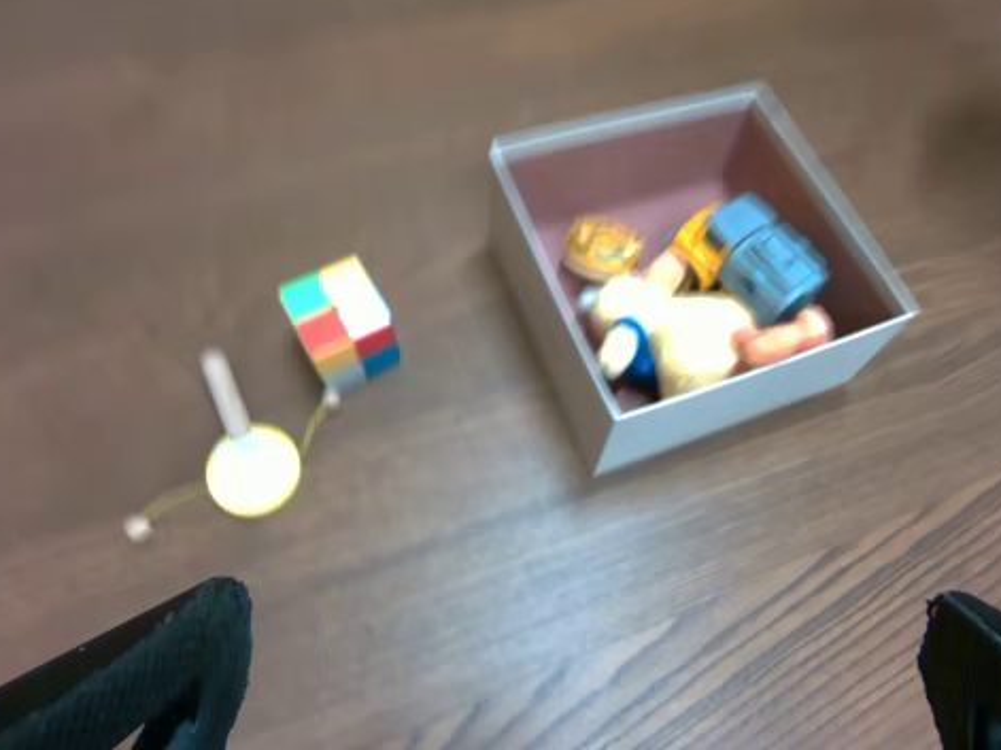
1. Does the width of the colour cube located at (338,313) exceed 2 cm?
Yes
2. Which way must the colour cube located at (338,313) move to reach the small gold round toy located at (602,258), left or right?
Right
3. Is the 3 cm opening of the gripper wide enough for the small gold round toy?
No
